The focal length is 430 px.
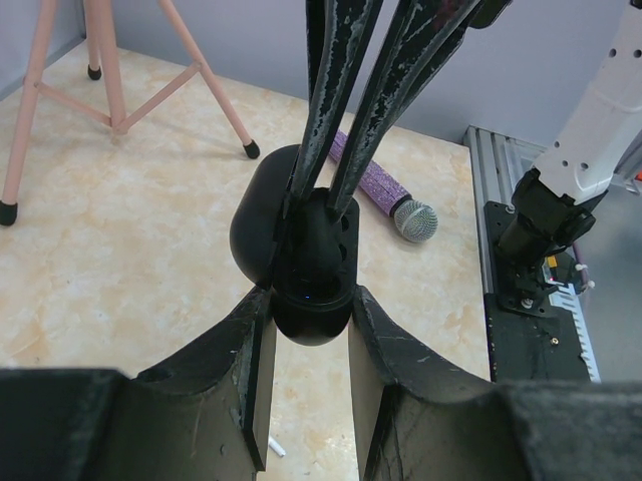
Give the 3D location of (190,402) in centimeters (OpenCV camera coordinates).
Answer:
(-1.4, 1.7, 4.5)

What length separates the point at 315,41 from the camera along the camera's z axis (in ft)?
0.340

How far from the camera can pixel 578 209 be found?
48.1 cm

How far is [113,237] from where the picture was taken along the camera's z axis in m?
0.486

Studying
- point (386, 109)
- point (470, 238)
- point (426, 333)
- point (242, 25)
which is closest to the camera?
point (386, 109)

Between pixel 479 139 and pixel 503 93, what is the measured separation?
86 millimetres

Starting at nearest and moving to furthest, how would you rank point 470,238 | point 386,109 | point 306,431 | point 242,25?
point 386,109, point 306,431, point 470,238, point 242,25

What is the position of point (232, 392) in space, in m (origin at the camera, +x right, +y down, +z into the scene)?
(-0.014, 0.024, 0.068)

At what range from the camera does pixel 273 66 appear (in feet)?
2.594

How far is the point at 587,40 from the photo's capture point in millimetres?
682

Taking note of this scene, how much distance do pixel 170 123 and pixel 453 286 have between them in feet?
1.534

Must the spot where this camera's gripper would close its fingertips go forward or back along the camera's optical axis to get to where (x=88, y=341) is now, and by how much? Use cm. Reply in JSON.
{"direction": "forward", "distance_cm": 25.4}

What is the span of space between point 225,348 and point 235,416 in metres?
0.021

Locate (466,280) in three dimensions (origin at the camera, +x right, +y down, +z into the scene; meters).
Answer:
(0.187, 0.051, 0.561)

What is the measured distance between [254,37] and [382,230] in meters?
0.433

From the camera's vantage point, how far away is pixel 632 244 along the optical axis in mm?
680

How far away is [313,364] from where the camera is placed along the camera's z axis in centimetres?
43.9

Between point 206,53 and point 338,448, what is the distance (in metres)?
0.705

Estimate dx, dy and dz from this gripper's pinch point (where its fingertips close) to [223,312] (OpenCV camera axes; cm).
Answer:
(-10.0, 5.6, 30.7)

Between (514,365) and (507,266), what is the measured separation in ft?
0.470

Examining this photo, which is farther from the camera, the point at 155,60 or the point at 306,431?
the point at 155,60

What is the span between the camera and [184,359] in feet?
0.269

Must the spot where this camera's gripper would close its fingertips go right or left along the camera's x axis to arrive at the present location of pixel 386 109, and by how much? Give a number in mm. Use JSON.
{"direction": "right", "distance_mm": 19}

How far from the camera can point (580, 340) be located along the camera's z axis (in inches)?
20.71

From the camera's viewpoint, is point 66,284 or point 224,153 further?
point 224,153

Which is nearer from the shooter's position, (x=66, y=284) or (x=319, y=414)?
(x=319, y=414)

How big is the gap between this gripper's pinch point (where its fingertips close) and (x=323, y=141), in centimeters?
6.3
